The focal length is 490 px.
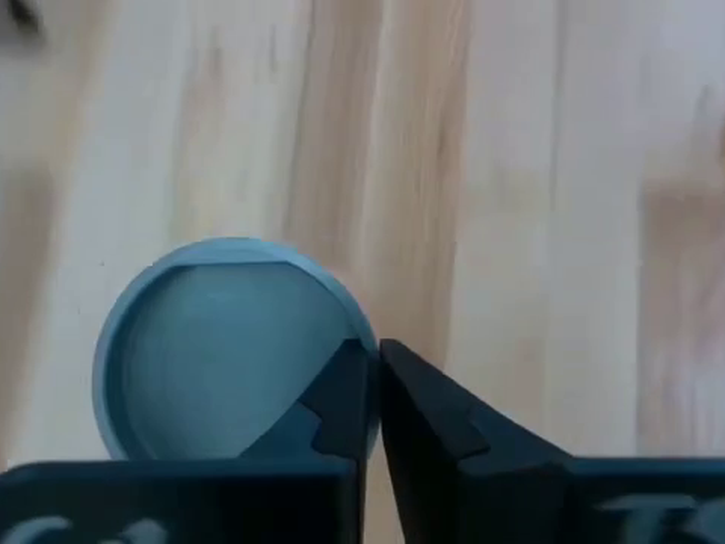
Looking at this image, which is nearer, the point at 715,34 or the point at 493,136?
the point at 493,136

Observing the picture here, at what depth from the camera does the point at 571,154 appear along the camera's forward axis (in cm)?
24.8

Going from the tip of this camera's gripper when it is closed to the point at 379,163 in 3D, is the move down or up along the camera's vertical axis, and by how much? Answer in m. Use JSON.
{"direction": "up", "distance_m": 0.071}

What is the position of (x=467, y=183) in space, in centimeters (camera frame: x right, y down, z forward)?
(4.9, -4.2, 23.7)

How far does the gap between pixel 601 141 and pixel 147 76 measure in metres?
0.224

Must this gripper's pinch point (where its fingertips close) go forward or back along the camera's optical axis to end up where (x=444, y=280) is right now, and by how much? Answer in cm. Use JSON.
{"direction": "forward", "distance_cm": 11.8}

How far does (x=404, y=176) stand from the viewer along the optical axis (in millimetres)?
234

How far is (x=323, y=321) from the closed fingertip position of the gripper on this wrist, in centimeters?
1.6

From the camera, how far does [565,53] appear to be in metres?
0.257

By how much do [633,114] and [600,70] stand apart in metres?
0.028

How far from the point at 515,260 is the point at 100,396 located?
184mm

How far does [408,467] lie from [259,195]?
0.544 ft

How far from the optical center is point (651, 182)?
0.251 meters

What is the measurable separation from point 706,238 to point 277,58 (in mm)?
226

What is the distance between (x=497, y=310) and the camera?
0.228 metres

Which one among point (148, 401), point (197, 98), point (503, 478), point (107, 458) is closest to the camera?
point (503, 478)

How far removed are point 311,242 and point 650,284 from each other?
0.161 meters

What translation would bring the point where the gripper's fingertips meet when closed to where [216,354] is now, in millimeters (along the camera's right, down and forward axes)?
(-38, 0, 8)

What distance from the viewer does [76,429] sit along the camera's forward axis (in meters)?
0.194

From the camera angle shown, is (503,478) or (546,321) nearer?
(503,478)

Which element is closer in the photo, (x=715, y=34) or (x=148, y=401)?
(x=148, y=401)

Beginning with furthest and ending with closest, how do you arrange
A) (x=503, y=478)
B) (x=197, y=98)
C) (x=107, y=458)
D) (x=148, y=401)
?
1. (x=197, y=98)
2. (x=107, y=458)
3. (x=148, y=401)
4. (x=503, y=478)

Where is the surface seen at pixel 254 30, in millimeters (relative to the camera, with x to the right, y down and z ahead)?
(-53, -118, 236)

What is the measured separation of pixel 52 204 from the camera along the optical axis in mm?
209

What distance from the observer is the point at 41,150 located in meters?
0.212

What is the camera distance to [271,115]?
230 mm

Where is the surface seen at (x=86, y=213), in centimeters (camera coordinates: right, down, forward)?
(-12.4, -2.6, 21.0)
